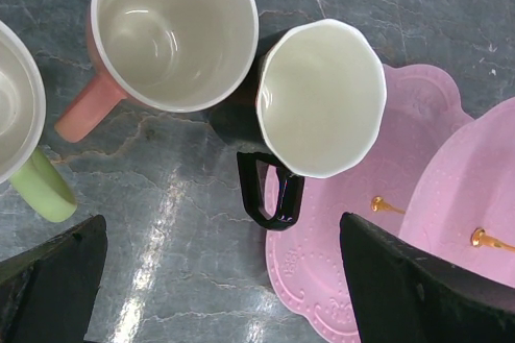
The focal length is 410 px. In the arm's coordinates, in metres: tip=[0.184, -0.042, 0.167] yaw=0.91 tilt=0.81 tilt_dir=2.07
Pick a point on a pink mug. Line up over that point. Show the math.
Pink mug: at (173, 20)
Where the gripper would land: (137, 171)
Offset right in the image ≈ 0.024 m
Offset up in the image ≈ 0.105 m
Image right, in the arm's axes = (cos(yaw), sin(yaw)) = (cos(0.91), sin(0.91)) = (0.614, 0.790)
Image up, in the arm's axes = (-sin(yaw), cos(yaw)) = (-0.790, 0.614)
Move = offset right × image right + offset up × image up = 0.024 × (0.614, 0.790) + 0.105 × (-0.790, 0.614) = (-0.068, 0.083) m
Goal = tip + move = (0.184, -0.042) + (-0.068, 0.083) = (0.116, 0.041) m
Distance to move = √((-0.068)² + 0.083²) = 0.107 m
Already lined up (within 0.02 m)? 0.107 ≥ 0.02, so no
